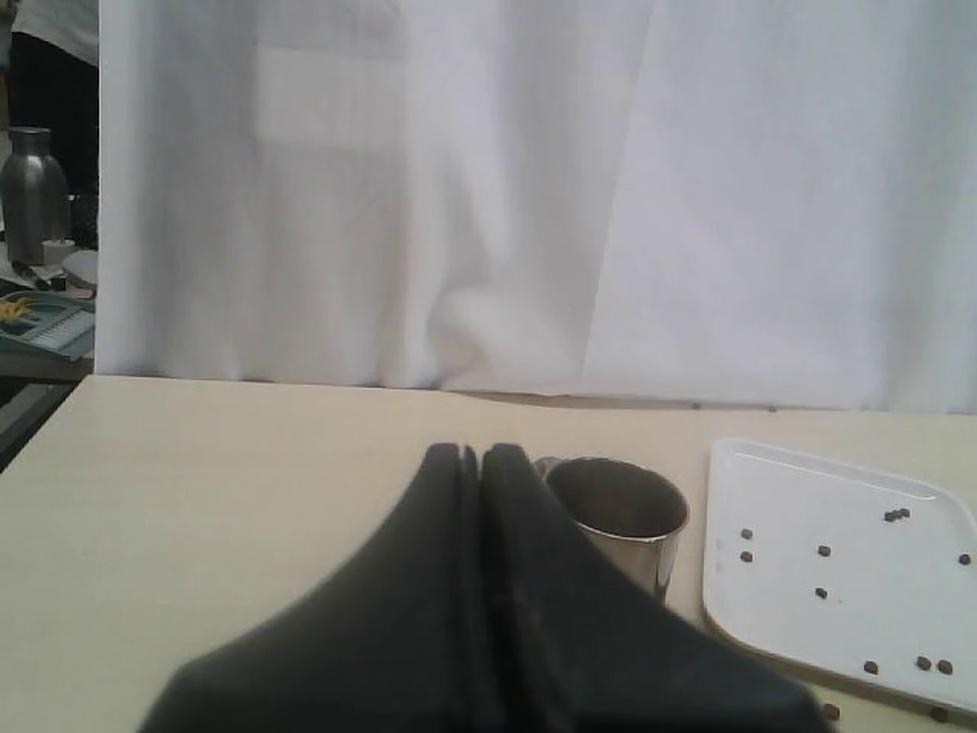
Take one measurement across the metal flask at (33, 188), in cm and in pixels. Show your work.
Physical span ≈ 17.3 cm
Endpoints: (29, 126), (39, 263)
Apparent span = sqrt((39 - 29)^2 + (263 - 126)^2) = 137 px
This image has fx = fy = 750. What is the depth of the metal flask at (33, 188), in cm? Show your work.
Depth = focal length * physical span / apparent span = 750 * 17.3 / 137 = 94.7 cm
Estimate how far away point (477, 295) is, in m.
0.67
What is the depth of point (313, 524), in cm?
50.3
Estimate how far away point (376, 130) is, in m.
0.61
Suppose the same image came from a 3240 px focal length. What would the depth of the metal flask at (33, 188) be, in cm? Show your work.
Depth = focal length * physical span / apparent span = 3240 * 17.3 / 137 = 409.1 cm
